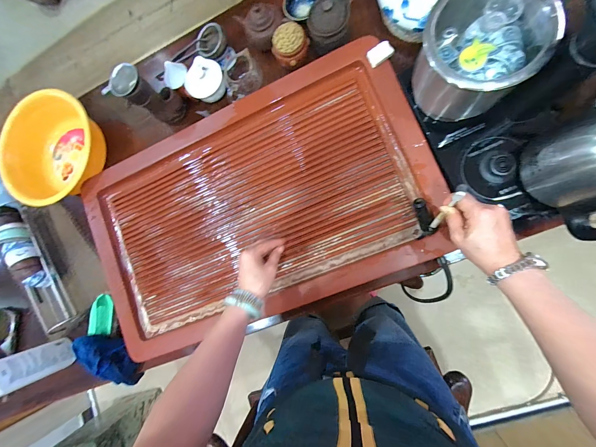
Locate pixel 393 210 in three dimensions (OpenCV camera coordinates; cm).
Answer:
(19.4, -2.6, 52.8)

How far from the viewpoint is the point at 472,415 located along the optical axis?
1.145m

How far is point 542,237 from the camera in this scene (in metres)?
1.023

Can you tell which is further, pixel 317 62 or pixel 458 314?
pixel 458 314

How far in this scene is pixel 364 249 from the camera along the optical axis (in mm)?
536

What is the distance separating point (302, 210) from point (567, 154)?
0.430 metres

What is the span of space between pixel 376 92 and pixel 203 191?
430 millimetres

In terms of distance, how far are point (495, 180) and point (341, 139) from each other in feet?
0.974

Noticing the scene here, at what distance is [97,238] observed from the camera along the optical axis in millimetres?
662

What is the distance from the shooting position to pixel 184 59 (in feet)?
2.009

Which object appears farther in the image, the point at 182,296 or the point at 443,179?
the point at 182,296

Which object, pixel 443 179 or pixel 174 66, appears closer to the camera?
pixel 443 179

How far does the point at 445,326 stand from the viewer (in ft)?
3.844

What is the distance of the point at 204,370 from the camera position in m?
0.351

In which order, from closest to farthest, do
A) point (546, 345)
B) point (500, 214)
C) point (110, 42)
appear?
point (546, 345) < point (500, 214) < point (110, 42)

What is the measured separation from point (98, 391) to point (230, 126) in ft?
5.526

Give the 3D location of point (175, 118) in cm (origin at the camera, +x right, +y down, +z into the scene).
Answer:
(-31.0, -26.8, 65.6)

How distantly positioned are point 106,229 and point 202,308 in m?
0.324

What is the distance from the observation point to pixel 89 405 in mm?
1358

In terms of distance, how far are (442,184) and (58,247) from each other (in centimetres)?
99.7

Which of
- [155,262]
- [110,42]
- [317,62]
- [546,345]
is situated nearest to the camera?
[546,345]

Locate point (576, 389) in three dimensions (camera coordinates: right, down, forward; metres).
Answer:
(0.288, 0.171, 0.267)

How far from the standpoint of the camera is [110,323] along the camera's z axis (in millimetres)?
649
